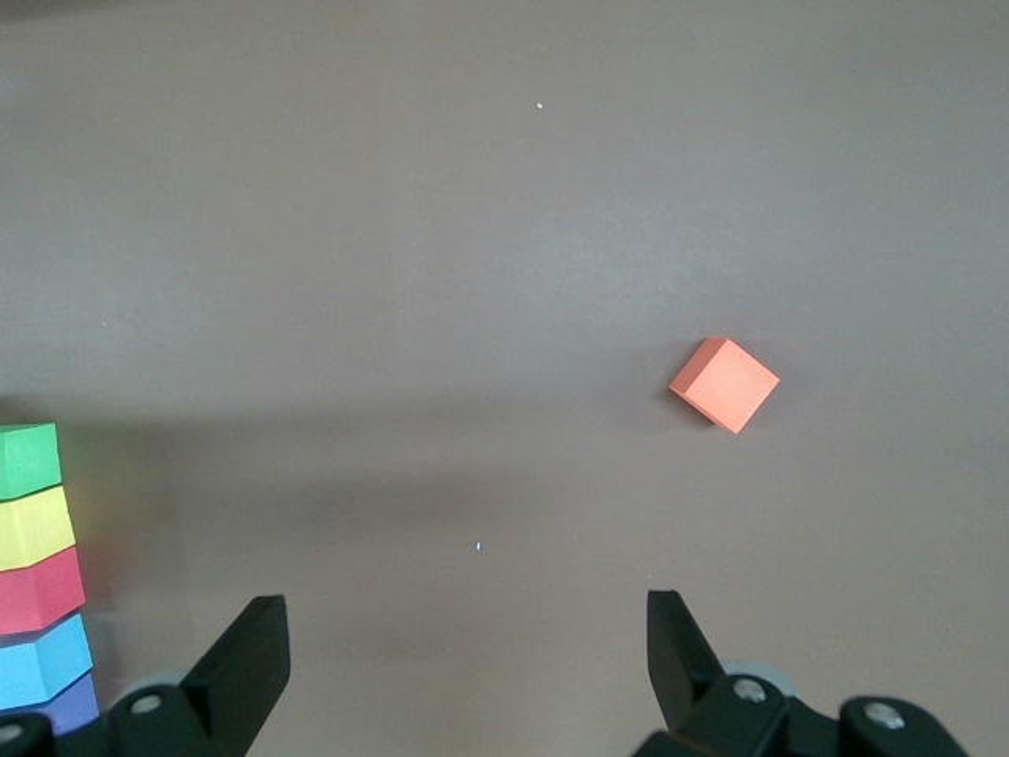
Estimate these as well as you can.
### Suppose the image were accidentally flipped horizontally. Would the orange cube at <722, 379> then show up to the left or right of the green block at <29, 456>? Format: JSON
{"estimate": "left"}

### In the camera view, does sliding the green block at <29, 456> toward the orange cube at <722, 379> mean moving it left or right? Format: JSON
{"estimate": "right"}

